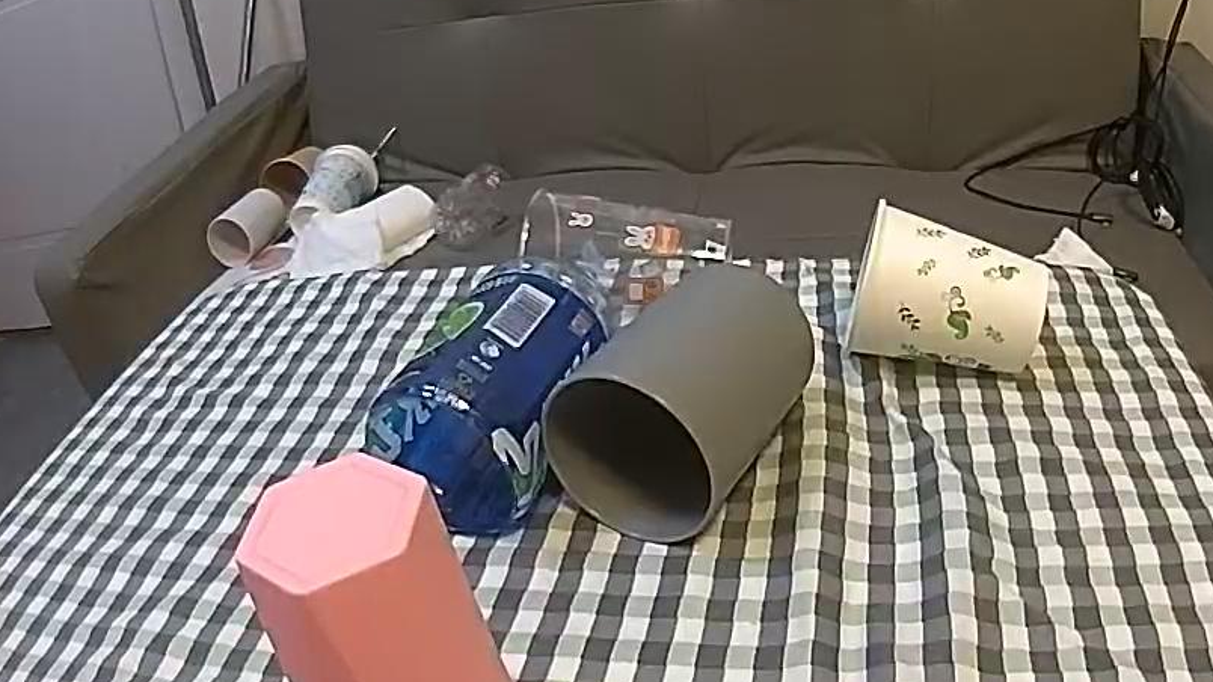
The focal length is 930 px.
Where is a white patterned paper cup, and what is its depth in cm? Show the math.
Position in the image: (937, 290)
Edge pixels: (936, 358), (967, 233)
Apparent size = √((967 - 936)² + (358 - 233)²) = 129 px
Physical size ≈ 5.6 cm
Distance from the camera = focal length × physical size / apparent size = 930 × 5.6 / 129 = 40.4 cm
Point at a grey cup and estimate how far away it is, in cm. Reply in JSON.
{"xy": [694, 352], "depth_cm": 32.5}
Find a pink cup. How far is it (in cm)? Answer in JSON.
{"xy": [350, 569], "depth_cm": 20.1}
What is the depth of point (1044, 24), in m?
1.06
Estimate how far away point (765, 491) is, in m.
0.36
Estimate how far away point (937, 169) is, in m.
1.16
